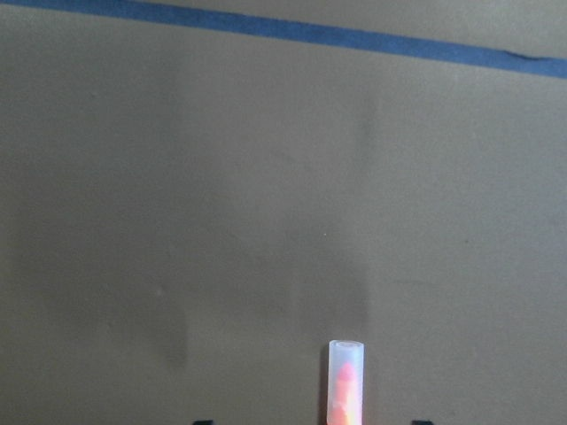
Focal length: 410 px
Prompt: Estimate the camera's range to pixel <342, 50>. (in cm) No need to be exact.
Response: approx. 20 centimeters

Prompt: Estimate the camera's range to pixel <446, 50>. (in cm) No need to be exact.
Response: approx. 20 centimeters

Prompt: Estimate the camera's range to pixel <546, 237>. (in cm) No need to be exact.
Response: approx. 20 centimeters

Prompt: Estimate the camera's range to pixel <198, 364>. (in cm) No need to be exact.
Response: approx. 19 centimeters

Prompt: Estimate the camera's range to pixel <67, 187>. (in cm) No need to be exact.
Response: approx. 20 centimeters

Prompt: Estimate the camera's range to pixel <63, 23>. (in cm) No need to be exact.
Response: approx. 21 centimeters

